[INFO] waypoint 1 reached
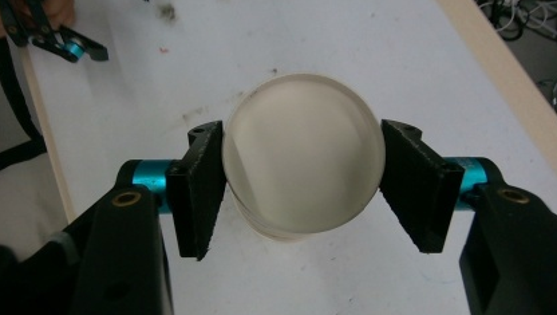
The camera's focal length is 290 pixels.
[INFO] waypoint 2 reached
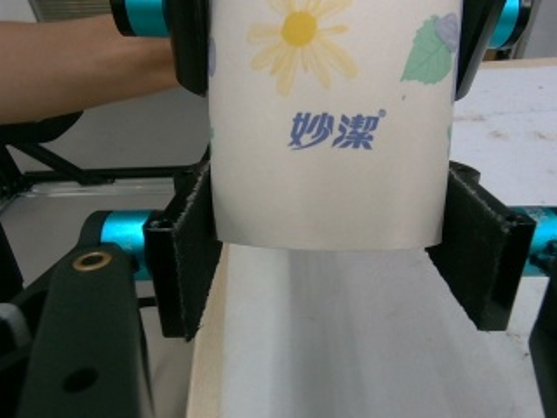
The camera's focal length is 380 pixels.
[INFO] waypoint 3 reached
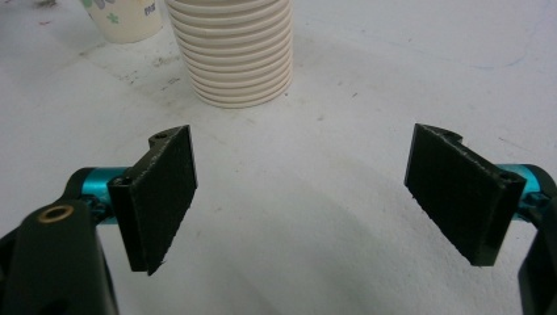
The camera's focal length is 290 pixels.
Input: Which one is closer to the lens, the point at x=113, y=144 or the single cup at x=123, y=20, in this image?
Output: The point at x=113, y=144
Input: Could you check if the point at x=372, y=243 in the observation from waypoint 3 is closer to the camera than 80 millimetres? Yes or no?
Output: No
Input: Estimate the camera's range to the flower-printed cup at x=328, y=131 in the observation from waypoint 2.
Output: 77 millimetres
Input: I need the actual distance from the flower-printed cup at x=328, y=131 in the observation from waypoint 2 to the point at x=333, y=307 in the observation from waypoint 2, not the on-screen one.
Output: 144 millimetres
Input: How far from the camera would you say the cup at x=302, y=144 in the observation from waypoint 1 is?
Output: 104 millimetres
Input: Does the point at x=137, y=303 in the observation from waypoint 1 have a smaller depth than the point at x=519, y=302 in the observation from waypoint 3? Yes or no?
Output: Yes
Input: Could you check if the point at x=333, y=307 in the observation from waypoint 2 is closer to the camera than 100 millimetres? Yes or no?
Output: No
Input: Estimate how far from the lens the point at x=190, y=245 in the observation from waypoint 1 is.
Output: 81 millimetres
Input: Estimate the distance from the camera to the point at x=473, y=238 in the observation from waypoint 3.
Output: 76 millimetres
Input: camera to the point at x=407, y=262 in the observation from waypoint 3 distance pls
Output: 110 millimetres
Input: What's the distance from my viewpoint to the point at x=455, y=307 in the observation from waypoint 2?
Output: 197 millimetres
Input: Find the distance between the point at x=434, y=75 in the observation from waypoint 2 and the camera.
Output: 79 millimetres
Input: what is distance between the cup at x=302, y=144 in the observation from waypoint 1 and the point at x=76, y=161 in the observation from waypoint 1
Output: 307 millimetres
